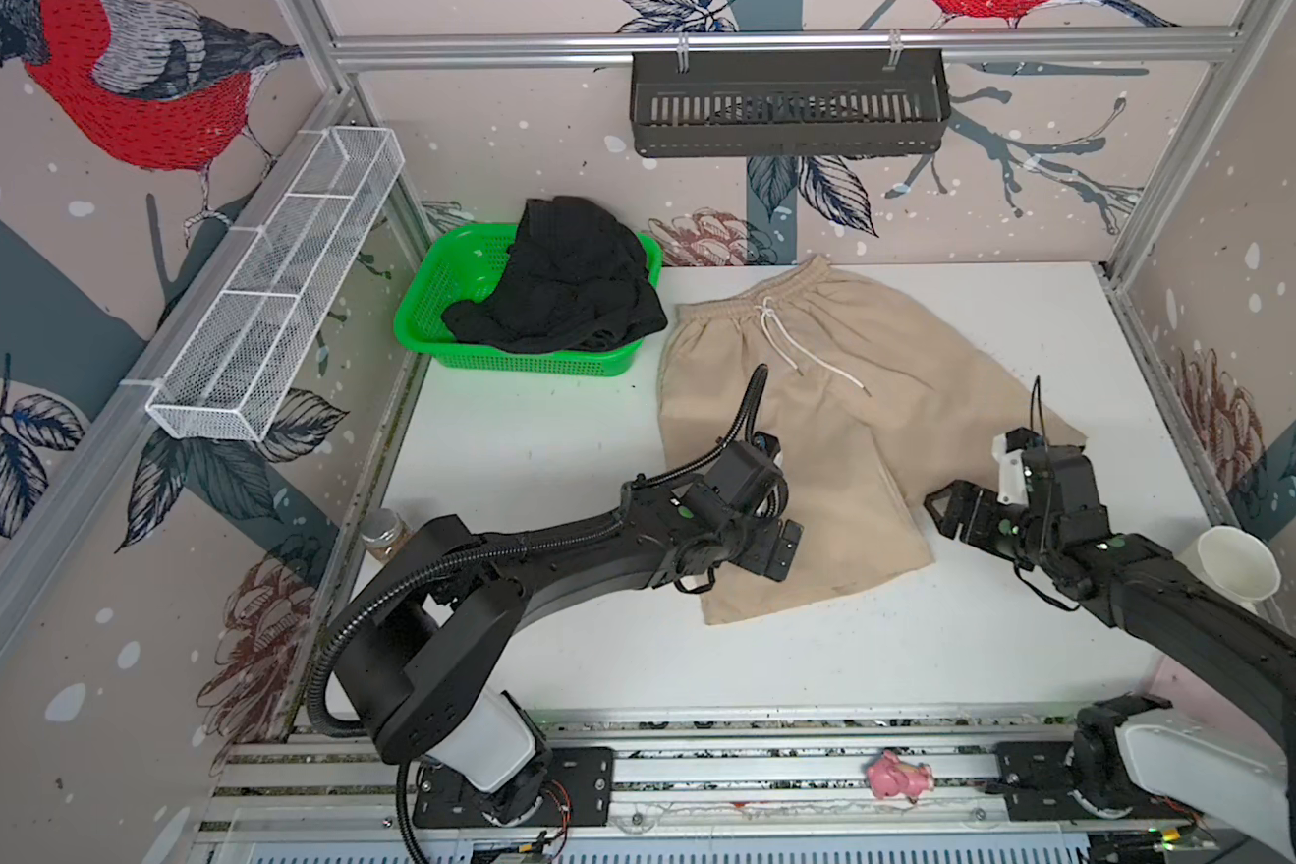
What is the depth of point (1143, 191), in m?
1.142
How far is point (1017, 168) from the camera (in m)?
1.127
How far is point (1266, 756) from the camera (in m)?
0.521
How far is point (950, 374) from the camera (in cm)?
108.9
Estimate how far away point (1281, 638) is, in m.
0.503
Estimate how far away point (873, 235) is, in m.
1.230
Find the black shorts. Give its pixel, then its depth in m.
(575, 278), 1.142 m
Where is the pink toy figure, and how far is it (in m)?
(887, 777), 0.724 m
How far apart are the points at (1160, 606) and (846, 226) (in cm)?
77.6
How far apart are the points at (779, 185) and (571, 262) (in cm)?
35.6
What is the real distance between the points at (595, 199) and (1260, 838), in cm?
105.6
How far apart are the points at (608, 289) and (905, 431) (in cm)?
48.8
